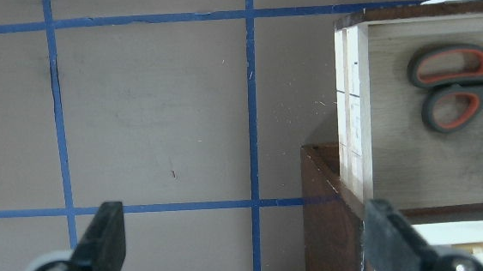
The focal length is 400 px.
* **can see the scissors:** true
